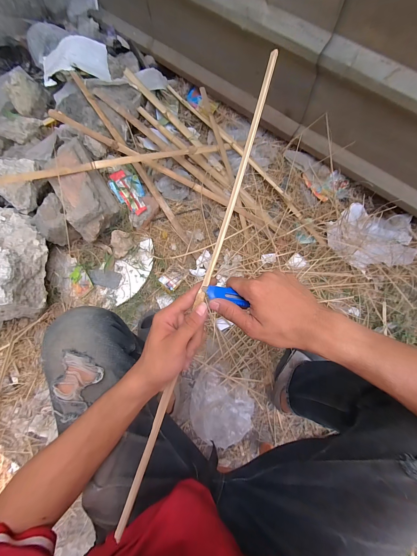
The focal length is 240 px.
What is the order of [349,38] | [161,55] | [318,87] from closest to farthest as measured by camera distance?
[349,38] < [318,87] < [161,55]

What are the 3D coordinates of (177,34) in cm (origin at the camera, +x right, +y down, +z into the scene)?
(-11.8, -92.3, 89.0)

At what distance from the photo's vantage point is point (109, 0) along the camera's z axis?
3.239 feet

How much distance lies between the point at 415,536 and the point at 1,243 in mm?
1051

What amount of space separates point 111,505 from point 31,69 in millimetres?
1536

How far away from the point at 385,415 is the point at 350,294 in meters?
0.54

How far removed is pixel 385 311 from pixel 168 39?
50.58 inches

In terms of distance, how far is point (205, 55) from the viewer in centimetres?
89.3

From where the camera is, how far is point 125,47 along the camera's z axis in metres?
1.00

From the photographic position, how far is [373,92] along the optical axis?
24.39 inches

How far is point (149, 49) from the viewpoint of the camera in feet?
3.27

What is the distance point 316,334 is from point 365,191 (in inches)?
33.68

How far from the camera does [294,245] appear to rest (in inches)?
32.56

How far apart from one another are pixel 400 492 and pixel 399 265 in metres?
0.71

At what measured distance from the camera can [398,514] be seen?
10.89 inches

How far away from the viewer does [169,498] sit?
15.04 inches

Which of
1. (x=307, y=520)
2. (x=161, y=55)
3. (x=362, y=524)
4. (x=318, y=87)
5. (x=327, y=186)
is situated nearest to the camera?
(x=362, y=524)

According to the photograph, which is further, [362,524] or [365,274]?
[365,274]

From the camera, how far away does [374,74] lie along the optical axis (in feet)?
1.94

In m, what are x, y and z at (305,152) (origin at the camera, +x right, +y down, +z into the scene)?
(0.360, -0.463, 0.869)

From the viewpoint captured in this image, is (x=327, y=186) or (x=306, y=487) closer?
(x=306, y=487)

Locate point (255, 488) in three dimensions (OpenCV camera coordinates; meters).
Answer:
(0.081, 0.362, 0.405)
